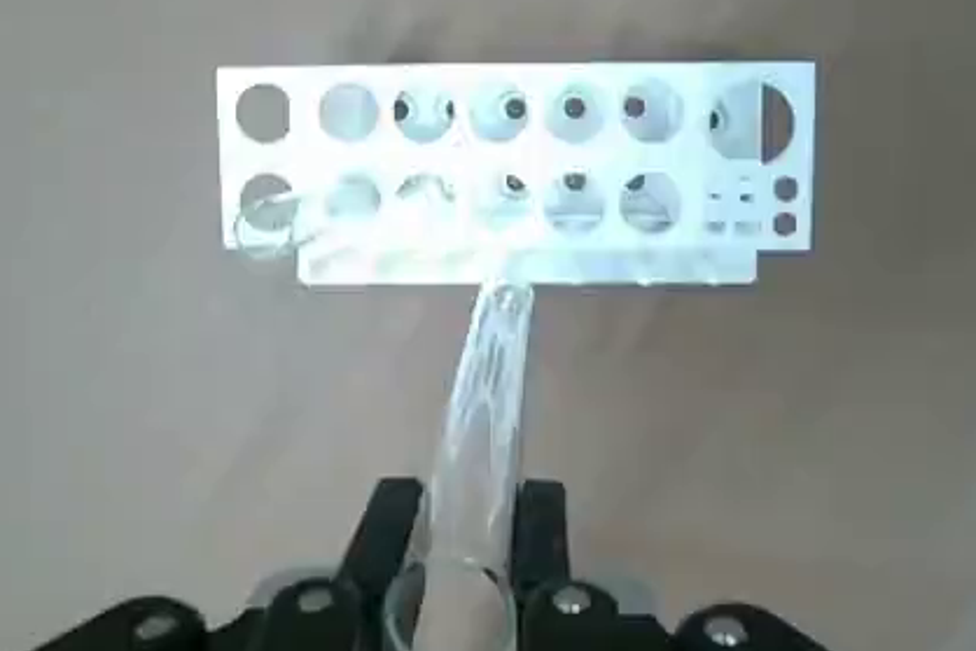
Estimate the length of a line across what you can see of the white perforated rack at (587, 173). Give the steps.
Physical size ≈ 22.2 cm
Edge pixels: (220, 173), (811, 173)
Size in pixels = 811 - 220 = 591 px
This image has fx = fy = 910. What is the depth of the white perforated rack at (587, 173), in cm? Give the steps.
Distance = focal length * physical size / size in pixels = 910 * 22.2 / 591 = 34.2 cm
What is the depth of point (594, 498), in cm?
45.6
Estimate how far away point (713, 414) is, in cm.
44.6
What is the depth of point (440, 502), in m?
0.191
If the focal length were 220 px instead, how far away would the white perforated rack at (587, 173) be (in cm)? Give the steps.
Distance = focal length * physical size / size in pixels = 220 * 22.2 / 591 = 8.3 cm
